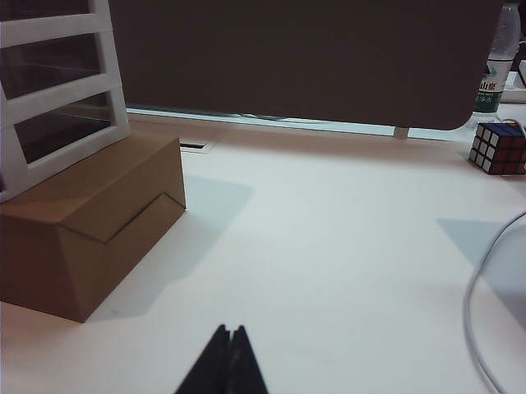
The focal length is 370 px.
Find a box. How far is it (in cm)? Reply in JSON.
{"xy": [91, 226], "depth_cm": 27.4}
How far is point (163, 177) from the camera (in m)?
0.367
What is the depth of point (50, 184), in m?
0.288
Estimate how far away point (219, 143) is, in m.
0.619
